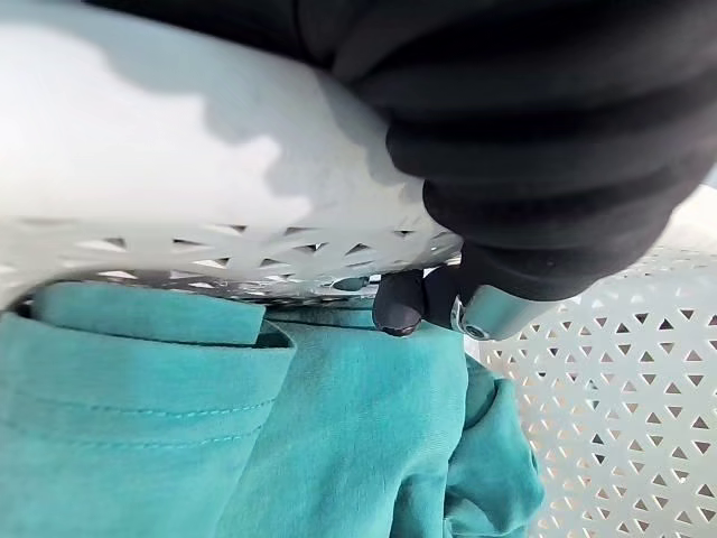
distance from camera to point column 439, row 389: 14 centimetres
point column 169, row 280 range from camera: 9 centimetres
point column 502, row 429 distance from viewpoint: 17 centimetres
